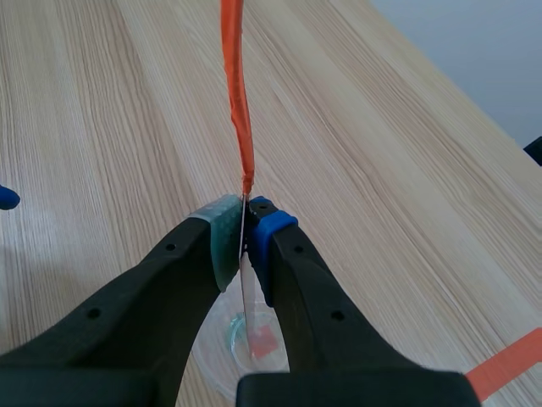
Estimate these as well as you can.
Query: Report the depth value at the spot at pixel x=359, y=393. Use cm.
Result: 4.4cm
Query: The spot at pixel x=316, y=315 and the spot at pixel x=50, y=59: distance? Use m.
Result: 0.493m
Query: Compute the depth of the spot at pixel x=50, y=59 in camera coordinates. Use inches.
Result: 16.1in
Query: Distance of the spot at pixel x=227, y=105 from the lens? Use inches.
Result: 15.8in
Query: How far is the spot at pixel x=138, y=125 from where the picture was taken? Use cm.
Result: 37.0cm
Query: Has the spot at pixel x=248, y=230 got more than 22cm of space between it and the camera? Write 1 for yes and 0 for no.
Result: 0
